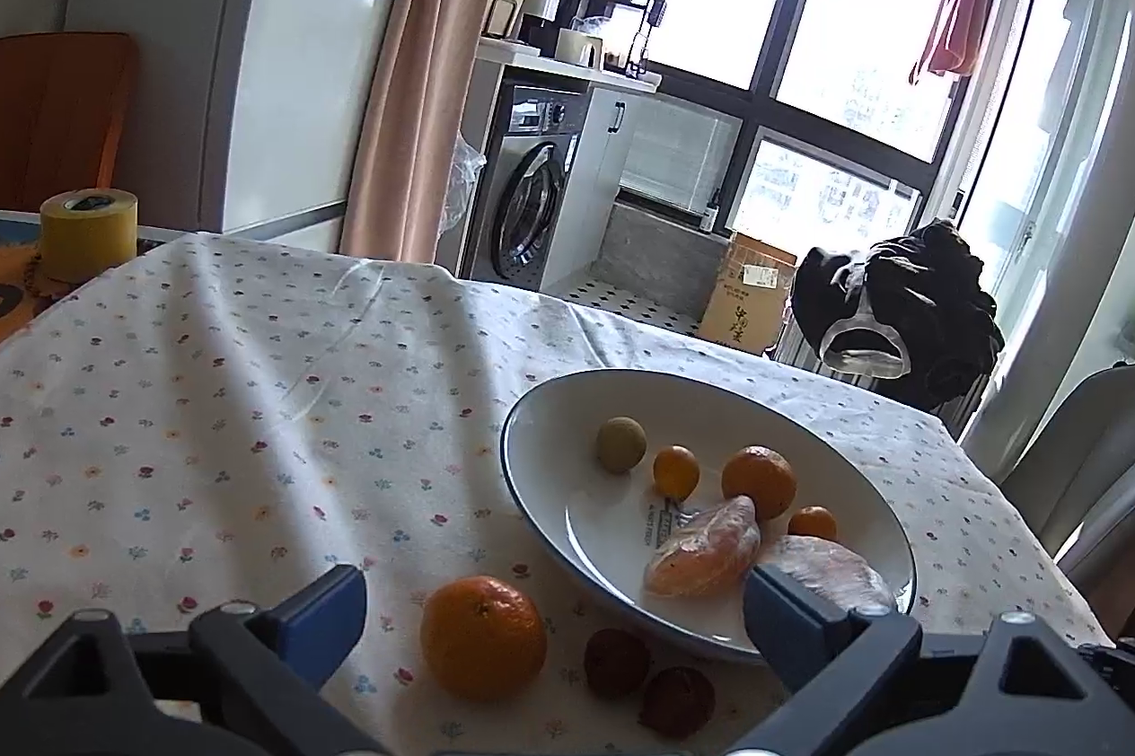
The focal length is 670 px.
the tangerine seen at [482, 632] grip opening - 4.1 cm
